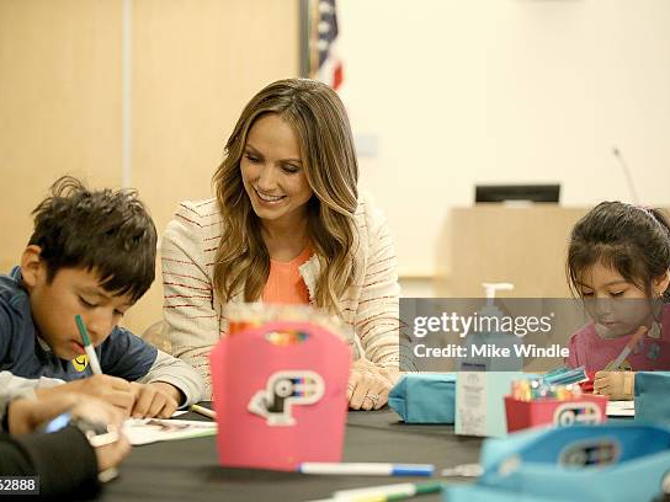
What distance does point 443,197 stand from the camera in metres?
4.61

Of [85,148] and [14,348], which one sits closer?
[14,348]

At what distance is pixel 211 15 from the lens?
15.2 feet

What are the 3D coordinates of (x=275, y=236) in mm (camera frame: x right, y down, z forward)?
(-123, -29, 2074)

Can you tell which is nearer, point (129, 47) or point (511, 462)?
point (511, 462)

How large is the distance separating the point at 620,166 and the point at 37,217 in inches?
140

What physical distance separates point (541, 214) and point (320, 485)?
312 centimetres

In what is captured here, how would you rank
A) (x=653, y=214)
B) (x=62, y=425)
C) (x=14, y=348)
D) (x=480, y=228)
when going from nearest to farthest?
(x=62, y=425)
(x=14, y=348)
(x=653, y=214)
(x=480, y=228)

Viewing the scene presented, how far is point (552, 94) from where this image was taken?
4.63m

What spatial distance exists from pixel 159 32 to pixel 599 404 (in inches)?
153

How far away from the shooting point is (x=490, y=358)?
1.18 m

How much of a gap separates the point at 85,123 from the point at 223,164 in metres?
2.90

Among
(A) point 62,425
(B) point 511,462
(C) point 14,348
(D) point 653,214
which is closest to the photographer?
(B) point 511,462

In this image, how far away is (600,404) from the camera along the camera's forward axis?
1.10 meters

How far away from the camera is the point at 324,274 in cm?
199

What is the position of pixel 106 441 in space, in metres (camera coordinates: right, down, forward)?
(-0.26, 0.21, 1.13)

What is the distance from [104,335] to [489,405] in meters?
0.61

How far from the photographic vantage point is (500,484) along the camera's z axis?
68 centimetres

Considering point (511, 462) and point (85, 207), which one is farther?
point (85, 207)

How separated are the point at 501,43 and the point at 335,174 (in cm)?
286

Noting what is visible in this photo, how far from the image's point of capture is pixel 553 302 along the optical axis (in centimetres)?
150

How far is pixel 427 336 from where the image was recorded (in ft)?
4.52

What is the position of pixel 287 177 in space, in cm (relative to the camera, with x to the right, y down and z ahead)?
(-9, -14, 192)
